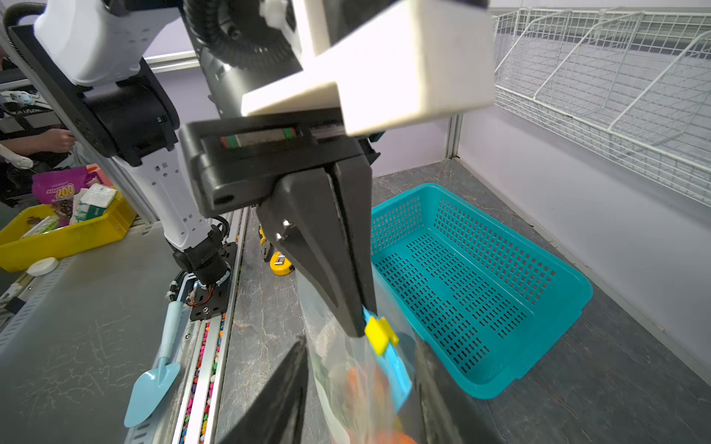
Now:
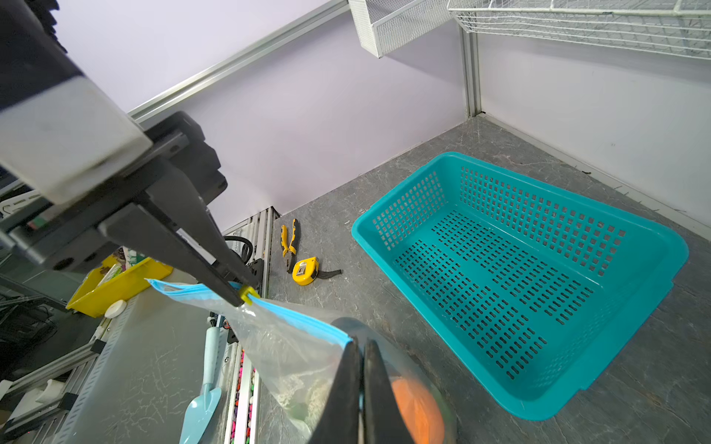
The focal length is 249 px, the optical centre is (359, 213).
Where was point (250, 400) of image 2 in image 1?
[211, 378]
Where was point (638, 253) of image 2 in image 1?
[561, 290]
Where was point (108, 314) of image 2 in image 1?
[32, 271]
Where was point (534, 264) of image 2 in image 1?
[486, 288]
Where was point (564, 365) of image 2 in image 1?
[505, 362]
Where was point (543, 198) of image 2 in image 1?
[501, 236]
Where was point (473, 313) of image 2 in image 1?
[435, 321]
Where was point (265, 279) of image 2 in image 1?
[237, 263]
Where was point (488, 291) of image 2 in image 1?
[449, 304]
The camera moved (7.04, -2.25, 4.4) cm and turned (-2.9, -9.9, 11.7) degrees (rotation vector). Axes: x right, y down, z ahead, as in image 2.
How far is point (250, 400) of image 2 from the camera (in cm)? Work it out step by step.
Match in image 1: (211, 378)
Lens distortion: small, but non-square pixels can throw off triangulation
Depth by eye ~ 43.6 cm
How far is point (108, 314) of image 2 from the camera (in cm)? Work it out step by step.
Match in image 1: (32, 271)
Lens distortion: small
Corrected for the turn = (32, 271) rotated by (2.9, 9.9, -11.7) degrees = (144, 298)
Disparity in x = 144 - 108 = 36 px
Pixels from centre = 144 - 359 = -215 px
Depth = (focal length * move right - pixels from centre * move ahead) / disparity = (249 * 7.04 - (-215) * 4.4) / 36 = (1752.96 - (-946)) / 36 = 2698.96 / 36 = 75.0 cm
